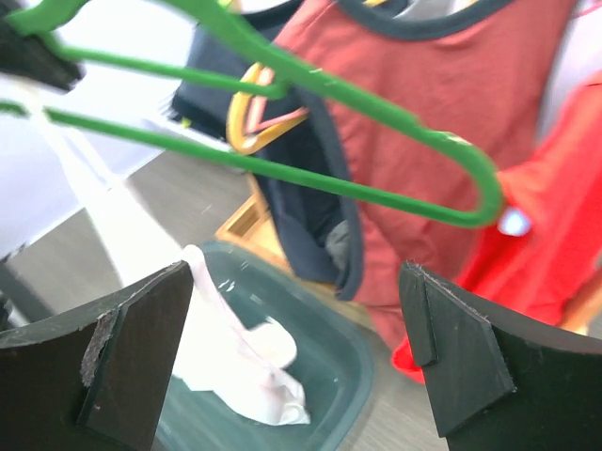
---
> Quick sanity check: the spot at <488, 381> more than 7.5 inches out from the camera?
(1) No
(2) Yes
(1) No
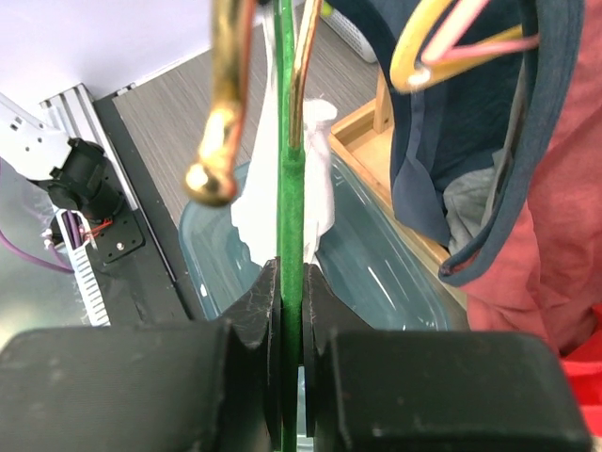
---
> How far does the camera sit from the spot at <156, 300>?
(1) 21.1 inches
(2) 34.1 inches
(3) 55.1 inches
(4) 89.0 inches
(1) 21.1 inches
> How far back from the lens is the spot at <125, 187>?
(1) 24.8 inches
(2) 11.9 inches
(1) 24.8 inches
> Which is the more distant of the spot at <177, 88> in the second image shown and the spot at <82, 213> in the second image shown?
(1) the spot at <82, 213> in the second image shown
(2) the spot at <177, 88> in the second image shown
(2) the spot at <177, 88> in the second image shown
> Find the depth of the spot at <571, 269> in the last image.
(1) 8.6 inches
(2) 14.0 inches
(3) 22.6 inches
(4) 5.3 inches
(2) 14.0 inches
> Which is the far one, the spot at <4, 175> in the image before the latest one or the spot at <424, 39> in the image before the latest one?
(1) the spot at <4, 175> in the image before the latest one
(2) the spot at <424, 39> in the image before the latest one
(1) the spot at <4, 175> in the image before the latest one
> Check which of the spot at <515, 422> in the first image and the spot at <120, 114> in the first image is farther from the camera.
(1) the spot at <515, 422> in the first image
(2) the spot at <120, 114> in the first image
(2) the spot at <120, 114> in the first image
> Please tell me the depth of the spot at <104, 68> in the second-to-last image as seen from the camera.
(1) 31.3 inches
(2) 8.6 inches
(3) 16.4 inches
(1) 31.3 inches
